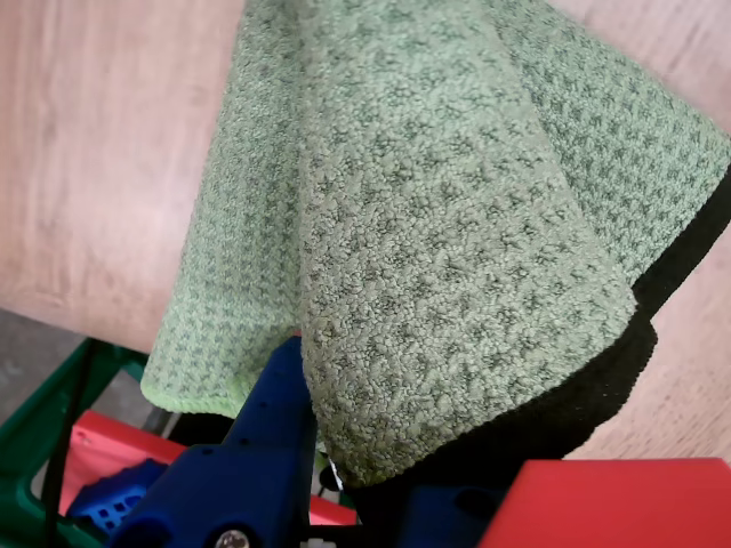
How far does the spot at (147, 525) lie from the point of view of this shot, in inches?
Roughly 3.6 in
